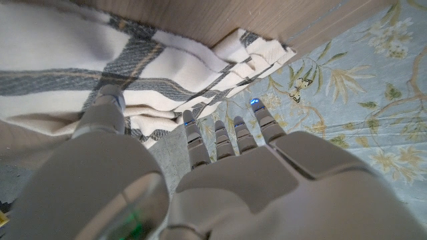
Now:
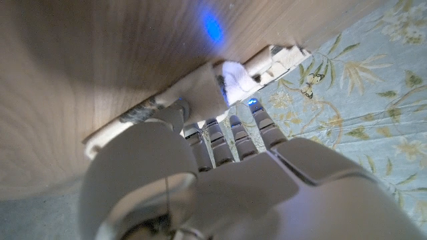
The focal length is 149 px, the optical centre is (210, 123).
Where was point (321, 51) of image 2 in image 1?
[311, 57]
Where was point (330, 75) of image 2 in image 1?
[318, 81]
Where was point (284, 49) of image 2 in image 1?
[260, 38]
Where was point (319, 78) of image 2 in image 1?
[307, 83]
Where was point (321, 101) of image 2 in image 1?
[307, 106]
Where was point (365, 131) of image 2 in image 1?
[345, 140]
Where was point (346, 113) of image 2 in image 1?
[329, 120]
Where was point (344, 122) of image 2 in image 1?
[327, 129]
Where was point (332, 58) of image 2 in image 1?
[321, 64]
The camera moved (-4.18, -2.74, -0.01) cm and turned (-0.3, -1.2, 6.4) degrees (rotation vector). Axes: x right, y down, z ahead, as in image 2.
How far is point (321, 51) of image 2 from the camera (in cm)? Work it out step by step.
Same point in image 1: (311, 57)
Lens distortion: small, but non-square pixels can throw off triangulation
Depth ≈ 48.7 cm
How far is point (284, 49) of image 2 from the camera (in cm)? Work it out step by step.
Same point in image 1: (260, 38)
Lens distortion: small, but non-square pixels can throw off triangulation
Depth ≈ 22.7 cm
